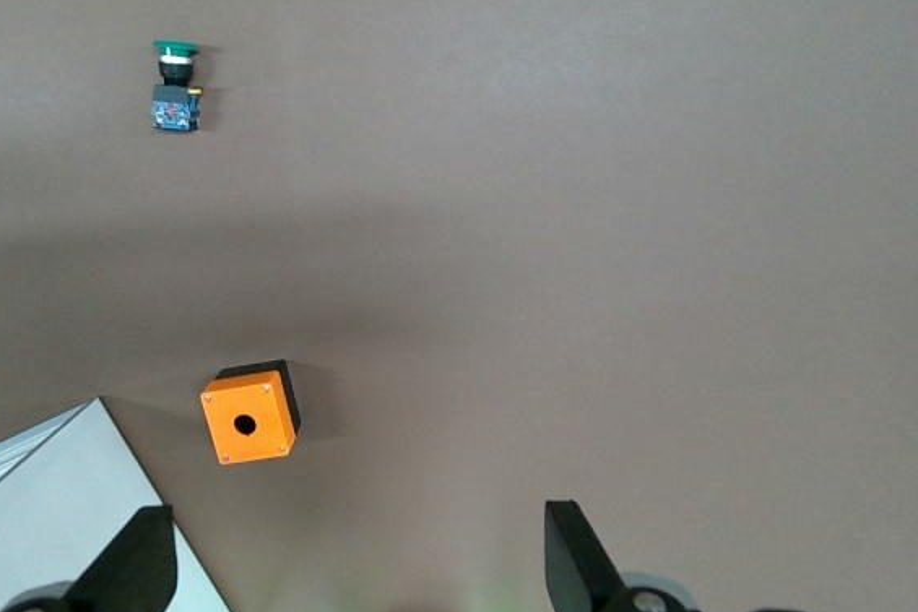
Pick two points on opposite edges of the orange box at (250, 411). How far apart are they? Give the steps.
Physical size ≈ 9.5 cm
Endpoints: (240, 367), (262, 458)
Apparent size = √((262 − 240)² + (458 − 367)²) = 94 px
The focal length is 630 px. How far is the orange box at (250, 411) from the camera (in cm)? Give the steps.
Distance from the camera = focal length × physical size / apparent size = 630 × 9.5 / 94 = 63.7 cm
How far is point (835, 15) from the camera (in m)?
0.550
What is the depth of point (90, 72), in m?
0.595
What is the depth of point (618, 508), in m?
0.687
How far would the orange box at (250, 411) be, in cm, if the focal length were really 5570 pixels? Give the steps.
Distance from the camera = focal length × physical size / apparent size = 5570 × 9.5 / 94 = 562.9 cm
